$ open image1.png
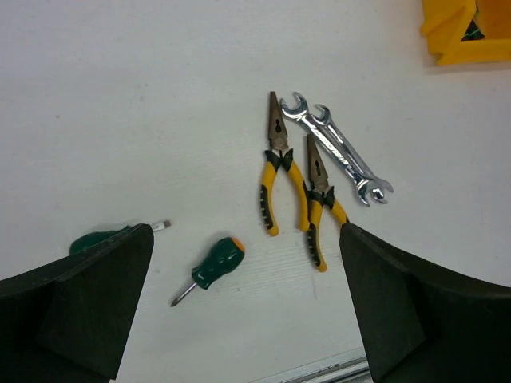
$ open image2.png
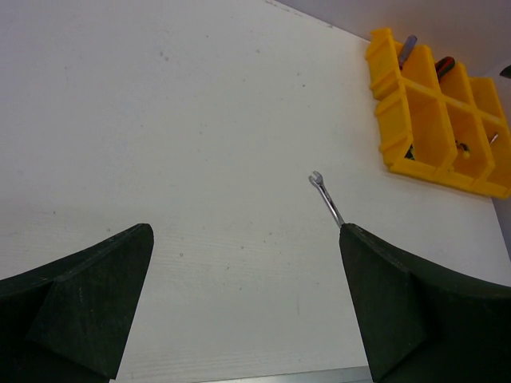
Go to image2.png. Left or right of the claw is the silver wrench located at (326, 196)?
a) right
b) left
a)
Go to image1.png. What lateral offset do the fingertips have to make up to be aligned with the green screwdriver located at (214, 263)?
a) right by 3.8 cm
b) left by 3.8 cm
b)
